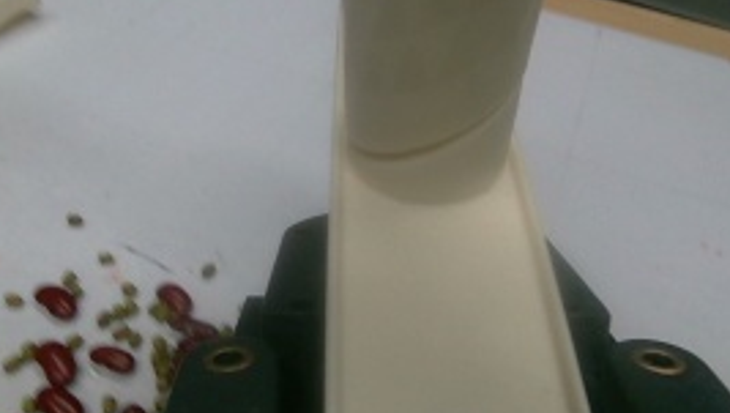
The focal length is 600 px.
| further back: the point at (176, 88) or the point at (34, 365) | The point at (176, 88). |
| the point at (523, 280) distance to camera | 82 millimeters. |
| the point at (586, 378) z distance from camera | 75 millimeters. |
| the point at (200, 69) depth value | 301 millimeters. |
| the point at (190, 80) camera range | 292 millimeters. |
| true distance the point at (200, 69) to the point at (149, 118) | 47 millimeters. |
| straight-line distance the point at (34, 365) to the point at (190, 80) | 161 millimeters. |
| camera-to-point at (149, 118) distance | 267 millimeters. |
